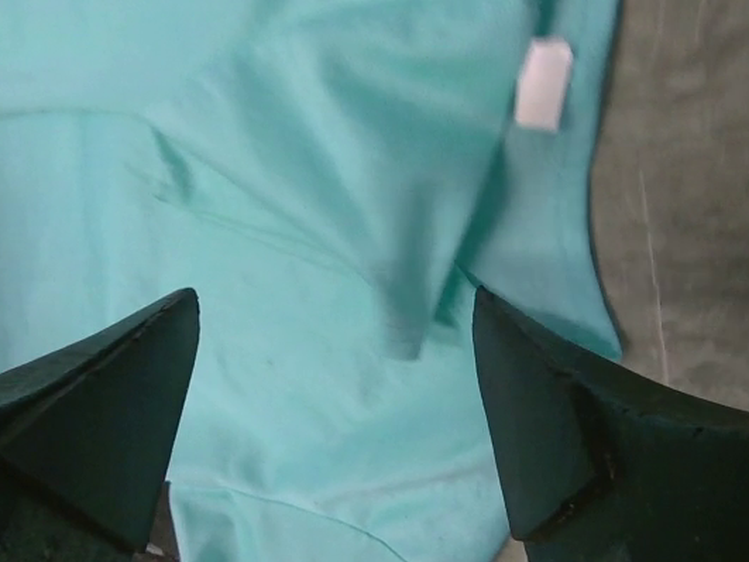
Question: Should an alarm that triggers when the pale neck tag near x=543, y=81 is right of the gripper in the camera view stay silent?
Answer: no

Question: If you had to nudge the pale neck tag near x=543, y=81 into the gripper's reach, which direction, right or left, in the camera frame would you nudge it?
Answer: left

